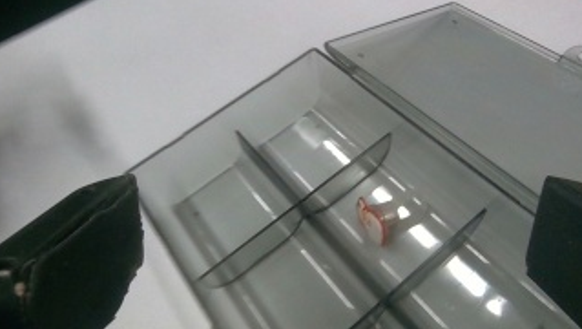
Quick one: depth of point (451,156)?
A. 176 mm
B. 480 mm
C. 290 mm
A. 176 mm
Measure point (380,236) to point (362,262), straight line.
15 mm
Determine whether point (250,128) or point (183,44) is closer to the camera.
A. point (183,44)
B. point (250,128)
B. point (250,128)
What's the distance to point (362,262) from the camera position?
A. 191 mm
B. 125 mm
A. 191 mm
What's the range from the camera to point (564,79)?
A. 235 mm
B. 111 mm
A. 235 mm
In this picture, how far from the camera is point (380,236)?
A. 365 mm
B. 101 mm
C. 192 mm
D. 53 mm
C. 192 mm
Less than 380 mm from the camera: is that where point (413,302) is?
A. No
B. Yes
B. Yes
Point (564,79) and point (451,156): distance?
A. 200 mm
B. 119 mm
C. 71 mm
B. 119 mm
